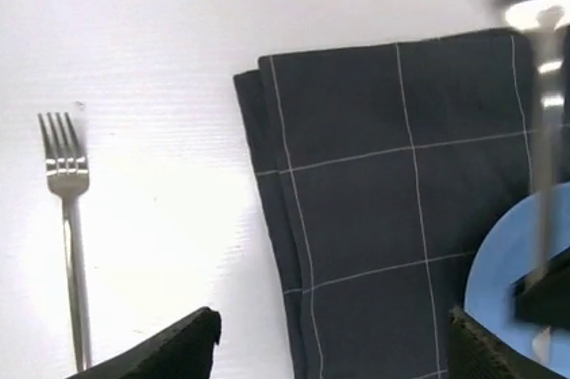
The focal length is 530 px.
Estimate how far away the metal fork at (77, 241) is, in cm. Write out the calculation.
Actual size ~ 14.9 cm
Edges: (59, 114), (89, 322)
Size in the image = sqrt((89 - 59)**2 + (322 - 114)**2) = 210 px
Distance from the camera = focal length * actual size / size in the image = 530 * 14.9 / 210 = 37.6 cm
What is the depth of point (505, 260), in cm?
42.4
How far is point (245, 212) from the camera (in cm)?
39.6
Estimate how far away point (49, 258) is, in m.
0.37
